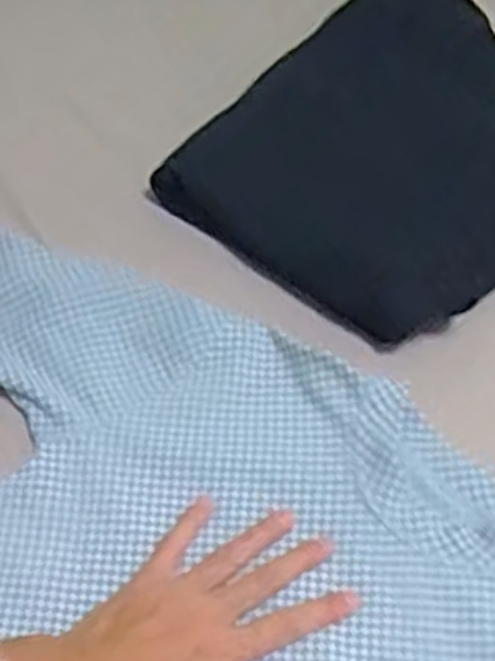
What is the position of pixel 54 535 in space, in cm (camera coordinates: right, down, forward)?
(-11.3, 12.0, 52.8)

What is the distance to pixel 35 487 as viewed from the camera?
53.7 centimetres

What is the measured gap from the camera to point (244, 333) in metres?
0.596

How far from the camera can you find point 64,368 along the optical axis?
1.912 ft

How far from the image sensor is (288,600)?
508mm

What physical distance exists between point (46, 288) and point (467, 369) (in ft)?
1.082

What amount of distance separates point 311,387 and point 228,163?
16.9cm

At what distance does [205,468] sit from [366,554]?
10.7 centimetres

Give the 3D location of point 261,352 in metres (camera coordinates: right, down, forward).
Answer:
(0.007, 0.015, 0.590)

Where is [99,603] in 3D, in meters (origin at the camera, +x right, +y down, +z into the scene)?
(-0.083, 0.155, 0.507)

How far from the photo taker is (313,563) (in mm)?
524

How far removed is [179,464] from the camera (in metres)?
0.556

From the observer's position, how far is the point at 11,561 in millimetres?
515

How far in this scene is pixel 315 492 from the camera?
1.790 feet

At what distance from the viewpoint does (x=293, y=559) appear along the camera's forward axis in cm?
52.3
